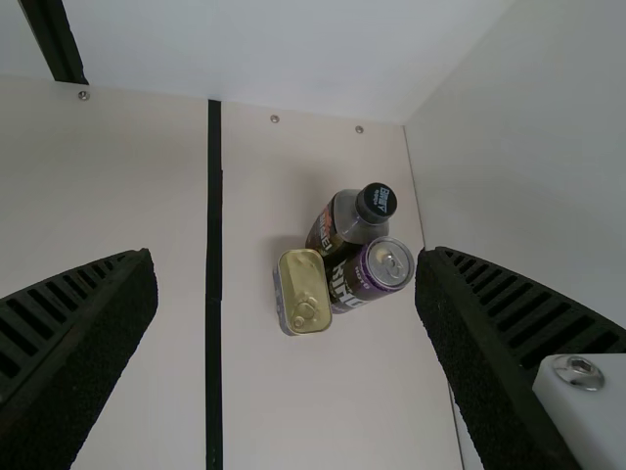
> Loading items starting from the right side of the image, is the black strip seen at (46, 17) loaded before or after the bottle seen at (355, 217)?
After.
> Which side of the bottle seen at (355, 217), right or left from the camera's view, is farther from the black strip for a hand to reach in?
Right.
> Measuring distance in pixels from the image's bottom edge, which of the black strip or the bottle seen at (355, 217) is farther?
The black strip.
